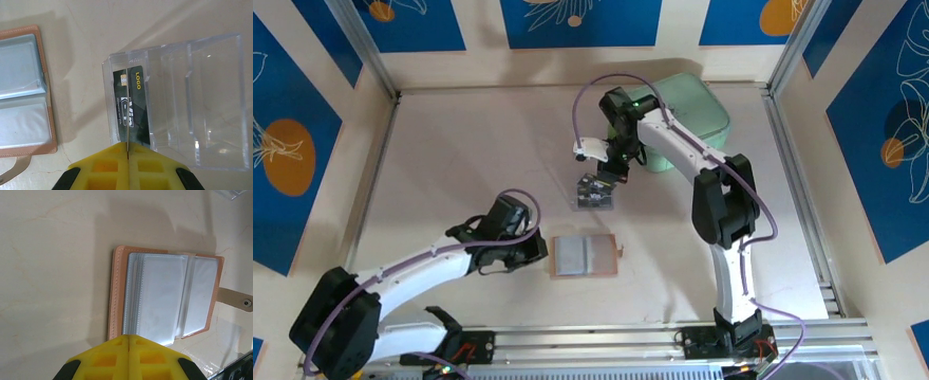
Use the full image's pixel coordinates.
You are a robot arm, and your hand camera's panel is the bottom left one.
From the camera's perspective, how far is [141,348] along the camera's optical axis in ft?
0.238

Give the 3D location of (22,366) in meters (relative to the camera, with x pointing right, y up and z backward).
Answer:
(-0.071, -0.056, -0.105)

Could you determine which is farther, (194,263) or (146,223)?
(194,263)

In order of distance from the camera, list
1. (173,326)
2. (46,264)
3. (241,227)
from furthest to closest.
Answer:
(241,227) > (173,326) > (46,264)

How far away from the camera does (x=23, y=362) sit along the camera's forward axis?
105 mm

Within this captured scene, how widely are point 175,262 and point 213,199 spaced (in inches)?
3.73

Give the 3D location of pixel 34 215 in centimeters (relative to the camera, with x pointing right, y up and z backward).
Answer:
(-5.4, 4.0, -9.0)

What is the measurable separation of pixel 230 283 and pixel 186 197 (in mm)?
162

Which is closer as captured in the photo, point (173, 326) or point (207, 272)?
point (173, 326)

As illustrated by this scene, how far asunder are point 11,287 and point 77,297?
40mm

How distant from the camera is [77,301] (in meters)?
0.115

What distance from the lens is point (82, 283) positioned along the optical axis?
0.376ft

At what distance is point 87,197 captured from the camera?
4.02 inches

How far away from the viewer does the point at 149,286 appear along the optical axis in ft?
0.438

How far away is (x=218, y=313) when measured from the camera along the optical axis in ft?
0.795

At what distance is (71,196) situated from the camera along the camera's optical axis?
0.097 metres

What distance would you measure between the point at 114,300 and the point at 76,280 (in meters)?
0.035

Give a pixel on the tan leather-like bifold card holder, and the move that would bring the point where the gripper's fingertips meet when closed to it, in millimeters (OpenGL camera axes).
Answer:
(165, 293), offset (35, 27, -52)
